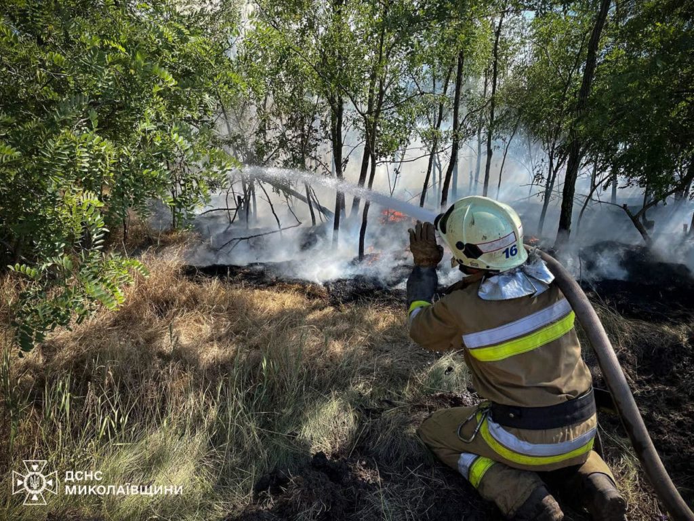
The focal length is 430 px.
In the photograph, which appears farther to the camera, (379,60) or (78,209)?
(379,60)

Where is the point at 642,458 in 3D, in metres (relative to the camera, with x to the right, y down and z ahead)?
(1.46, 0.98, 2.13)

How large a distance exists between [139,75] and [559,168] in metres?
11.7

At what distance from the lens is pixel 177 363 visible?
3.34 metres

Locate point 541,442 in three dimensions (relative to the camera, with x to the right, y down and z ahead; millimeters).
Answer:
(968, 907, 2150)

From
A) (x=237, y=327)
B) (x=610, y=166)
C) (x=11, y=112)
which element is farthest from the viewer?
(x=610, y=166)

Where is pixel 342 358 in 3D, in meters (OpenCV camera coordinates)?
(-0.04, 0.84, 3.69)

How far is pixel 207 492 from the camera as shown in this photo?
2426 millimetres

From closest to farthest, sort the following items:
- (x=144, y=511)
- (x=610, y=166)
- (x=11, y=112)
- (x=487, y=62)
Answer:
1. (x=144, y=511)
2. (x=11, y=112)
3. (x=610, y=166)
4. (x=487, y=62)

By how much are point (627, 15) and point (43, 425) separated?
8462 millimetres

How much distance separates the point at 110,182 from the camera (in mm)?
2607

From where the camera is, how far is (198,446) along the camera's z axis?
269cm

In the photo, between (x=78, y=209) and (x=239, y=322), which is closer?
(x=78, y=209)

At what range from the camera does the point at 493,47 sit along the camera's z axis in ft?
32.1

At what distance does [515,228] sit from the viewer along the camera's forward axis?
220cm

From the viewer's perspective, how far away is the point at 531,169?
23.5m

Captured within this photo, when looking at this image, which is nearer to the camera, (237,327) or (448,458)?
(448,458)

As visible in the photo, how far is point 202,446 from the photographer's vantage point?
8.96 feet

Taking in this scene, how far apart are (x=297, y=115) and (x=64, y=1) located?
500 centimetres

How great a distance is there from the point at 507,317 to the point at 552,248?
5.98 metres

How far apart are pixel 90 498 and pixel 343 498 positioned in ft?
4.39

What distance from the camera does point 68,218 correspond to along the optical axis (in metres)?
2.26

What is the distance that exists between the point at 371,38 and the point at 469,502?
5.77m
